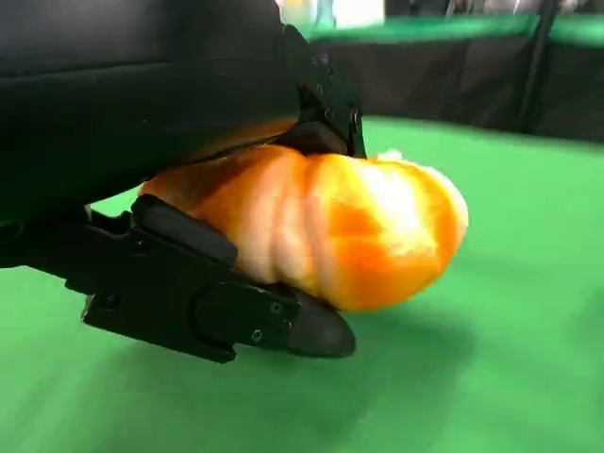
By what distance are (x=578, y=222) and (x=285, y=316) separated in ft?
0.797

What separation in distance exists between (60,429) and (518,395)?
6.67 inches

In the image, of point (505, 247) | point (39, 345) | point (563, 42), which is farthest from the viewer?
point (563, 42)

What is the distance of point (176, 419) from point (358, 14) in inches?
48.30

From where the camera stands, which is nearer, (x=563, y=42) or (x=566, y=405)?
(x=566, y=405)

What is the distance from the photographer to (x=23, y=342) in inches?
6.96

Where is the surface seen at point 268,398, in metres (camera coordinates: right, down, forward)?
(-0.015, 0.066, 0.142)

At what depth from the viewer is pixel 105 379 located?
0.504 feet

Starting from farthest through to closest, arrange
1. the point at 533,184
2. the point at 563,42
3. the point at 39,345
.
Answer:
the point at 563,42
the point at 533,184
the point at 39,345

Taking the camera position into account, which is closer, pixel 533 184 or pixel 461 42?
pixel 533 184

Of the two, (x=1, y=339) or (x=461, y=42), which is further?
(x=461, y=42)

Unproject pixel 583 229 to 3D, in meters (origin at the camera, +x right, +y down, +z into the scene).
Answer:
(0.180, 0.001, 0.239)

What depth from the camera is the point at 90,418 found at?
13.8 centimetres

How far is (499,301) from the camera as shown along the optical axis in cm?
18.4

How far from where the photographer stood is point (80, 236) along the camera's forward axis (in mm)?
76

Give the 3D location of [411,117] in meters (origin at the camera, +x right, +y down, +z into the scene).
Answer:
(0.239, -0.256, 0.855)

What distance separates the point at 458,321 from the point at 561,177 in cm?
22.1

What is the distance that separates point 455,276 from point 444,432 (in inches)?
3.75

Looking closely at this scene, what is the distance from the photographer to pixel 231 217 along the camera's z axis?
0.101 m

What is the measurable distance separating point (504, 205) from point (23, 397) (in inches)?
11.99

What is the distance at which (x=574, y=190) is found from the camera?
29.3cm

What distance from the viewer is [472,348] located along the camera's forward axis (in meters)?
0.158

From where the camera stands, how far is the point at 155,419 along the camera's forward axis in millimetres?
136
